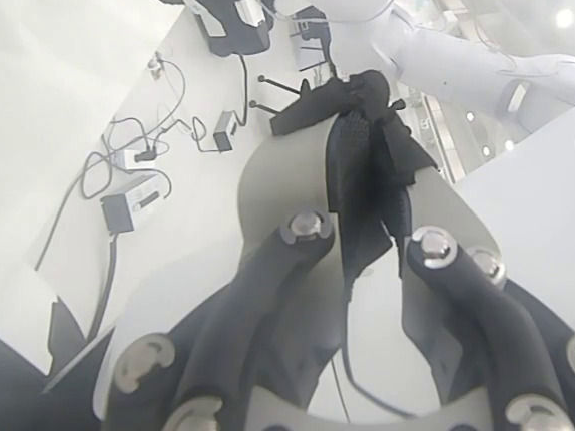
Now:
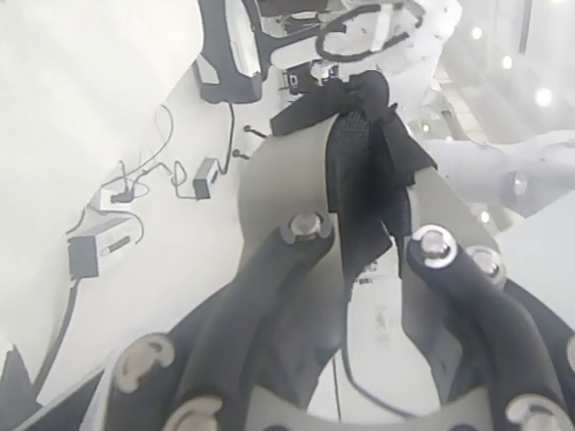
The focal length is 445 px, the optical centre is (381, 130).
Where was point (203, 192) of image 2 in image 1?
[225, 145]
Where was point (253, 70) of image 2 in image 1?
[259, 19]
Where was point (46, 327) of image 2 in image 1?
[94, 277]
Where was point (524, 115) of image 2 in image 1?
[544, 39]
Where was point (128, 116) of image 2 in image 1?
[113, 78]
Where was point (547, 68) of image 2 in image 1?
out of view
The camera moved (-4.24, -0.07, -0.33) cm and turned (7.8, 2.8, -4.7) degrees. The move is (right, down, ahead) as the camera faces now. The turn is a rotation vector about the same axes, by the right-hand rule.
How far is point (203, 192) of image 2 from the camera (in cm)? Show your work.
Match in image 1: (225, 145)
Lens distortion: small
Corrected for the turn = (225, 145) rotated by (-7.8, -2.8, 4.7) degrees = (195, 193)
Shift in x = 195 - 203 = -8 px, too small to triangulate
Depth by eye ≈ 243.8 cm
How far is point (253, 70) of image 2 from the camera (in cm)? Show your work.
Match in image 1: (259, 19)
Lens distortion: small
Corrected for the turn = (259, 19) rotated by (-7.8, -2.8, 4.7) degrees = (246, 70)
Shift in x = 246 - 253 = -7 px, too small to triangulate
Depth by eye ≈ 245.4 cm
